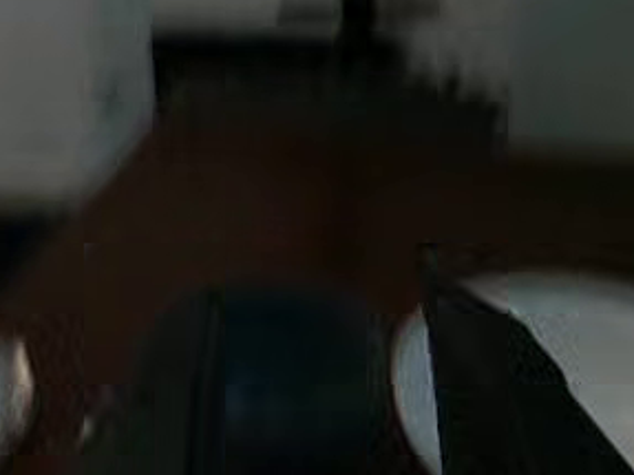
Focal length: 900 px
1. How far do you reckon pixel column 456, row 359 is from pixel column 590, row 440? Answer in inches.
0.7in
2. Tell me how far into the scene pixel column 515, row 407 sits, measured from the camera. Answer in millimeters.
83mm
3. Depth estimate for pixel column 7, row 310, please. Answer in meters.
0.496m
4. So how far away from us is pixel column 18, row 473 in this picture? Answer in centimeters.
39.4cm
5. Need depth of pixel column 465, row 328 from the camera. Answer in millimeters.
96mm
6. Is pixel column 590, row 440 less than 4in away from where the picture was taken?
Yes
